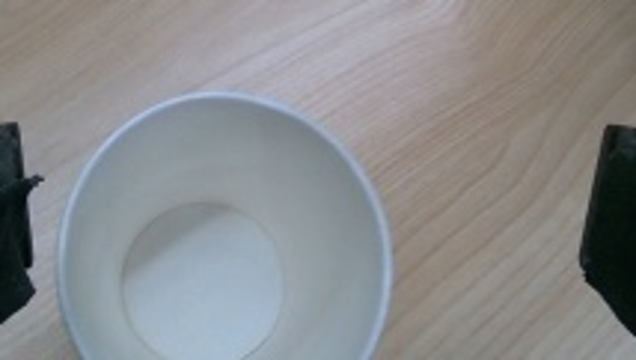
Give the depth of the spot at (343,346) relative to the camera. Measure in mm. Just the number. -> 147
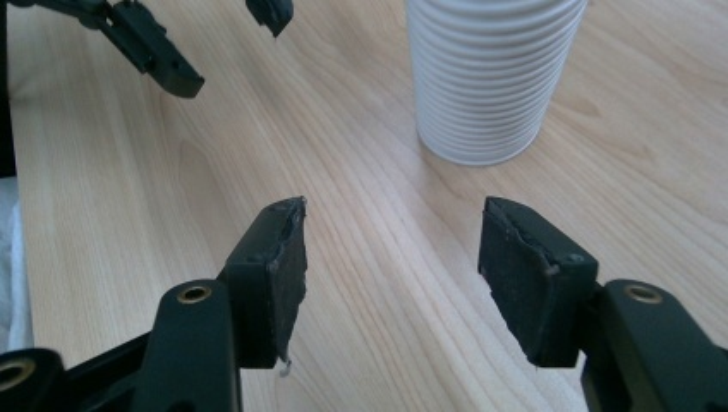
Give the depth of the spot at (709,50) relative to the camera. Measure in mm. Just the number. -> 217
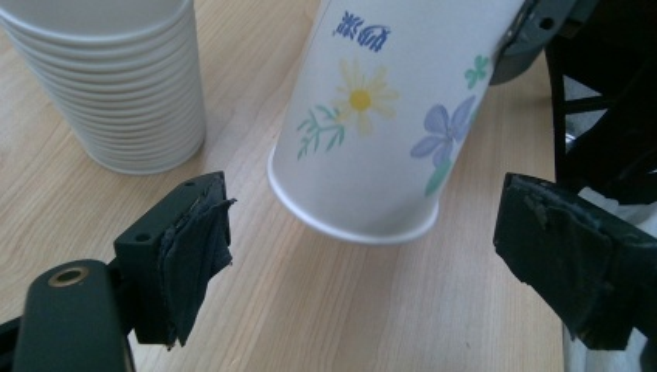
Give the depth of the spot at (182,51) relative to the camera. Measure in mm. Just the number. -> 151
